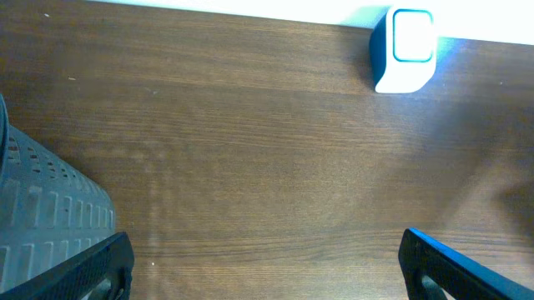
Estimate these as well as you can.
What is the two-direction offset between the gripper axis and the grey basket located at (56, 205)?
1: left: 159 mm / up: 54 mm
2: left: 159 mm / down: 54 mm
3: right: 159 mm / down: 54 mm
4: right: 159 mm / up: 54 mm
2
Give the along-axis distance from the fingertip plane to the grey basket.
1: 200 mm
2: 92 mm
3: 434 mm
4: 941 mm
2
